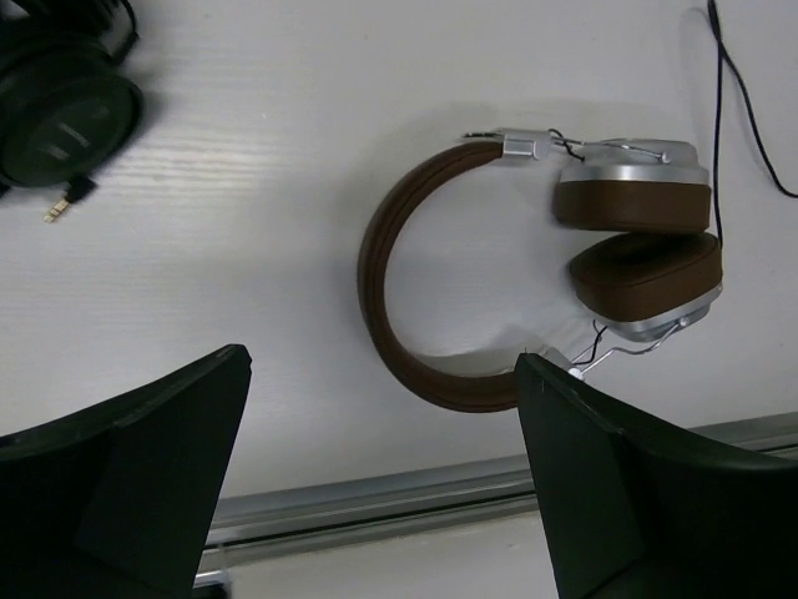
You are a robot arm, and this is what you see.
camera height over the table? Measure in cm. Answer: 27.5cm
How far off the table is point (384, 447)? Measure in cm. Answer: 0.0cm
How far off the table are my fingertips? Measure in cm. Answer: 13.6cm
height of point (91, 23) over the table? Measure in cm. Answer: 3.9cm
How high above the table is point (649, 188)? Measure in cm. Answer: 6.7cm
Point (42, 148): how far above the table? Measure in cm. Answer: 4.3cm
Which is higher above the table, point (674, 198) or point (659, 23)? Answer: point (674, 198)
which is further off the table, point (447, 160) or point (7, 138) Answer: point (7, 138)
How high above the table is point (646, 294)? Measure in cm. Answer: 6.6cm
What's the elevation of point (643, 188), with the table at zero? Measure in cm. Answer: 6.7cm
